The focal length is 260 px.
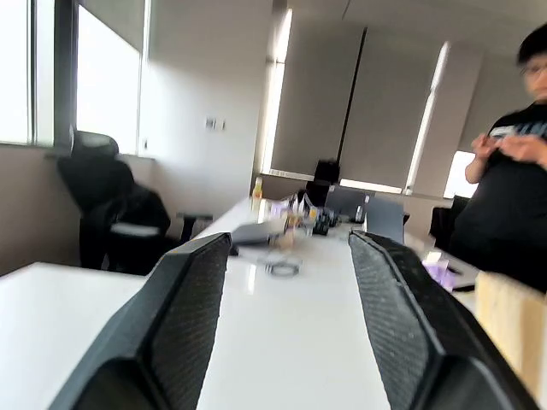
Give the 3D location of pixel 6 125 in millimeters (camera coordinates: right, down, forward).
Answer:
(-1268, -443, 1170)

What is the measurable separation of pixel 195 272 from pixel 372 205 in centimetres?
109.2

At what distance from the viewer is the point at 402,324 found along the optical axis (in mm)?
61

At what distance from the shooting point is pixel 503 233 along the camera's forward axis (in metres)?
1.021

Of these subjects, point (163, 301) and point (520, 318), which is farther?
point (520, 318)

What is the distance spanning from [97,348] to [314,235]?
3.927 feet

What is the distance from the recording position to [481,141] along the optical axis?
1.023 m

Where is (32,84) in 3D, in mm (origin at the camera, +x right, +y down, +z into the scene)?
(-1235, -678, 1261)

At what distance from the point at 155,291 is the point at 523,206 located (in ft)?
4.299

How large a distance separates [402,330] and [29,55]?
189.9 cm

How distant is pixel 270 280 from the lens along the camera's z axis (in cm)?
66.0

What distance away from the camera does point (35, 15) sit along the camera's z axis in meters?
1.208

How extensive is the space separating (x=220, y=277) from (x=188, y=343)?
2.8 cm

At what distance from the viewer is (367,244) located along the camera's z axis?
8.2 cm

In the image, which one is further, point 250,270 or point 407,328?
point 250,270

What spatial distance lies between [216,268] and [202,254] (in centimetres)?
1.3

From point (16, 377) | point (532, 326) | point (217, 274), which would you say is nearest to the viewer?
point (217, 274)

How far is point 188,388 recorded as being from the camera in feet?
0.216

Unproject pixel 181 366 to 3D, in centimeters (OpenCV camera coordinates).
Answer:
(-2.4, 3.4, 6.2)

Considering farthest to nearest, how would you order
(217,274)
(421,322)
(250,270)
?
(250,270), (217,274), (421,322)

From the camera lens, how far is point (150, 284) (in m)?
0.065

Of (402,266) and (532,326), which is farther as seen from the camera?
(532,326)

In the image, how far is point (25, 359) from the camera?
1.039 feet
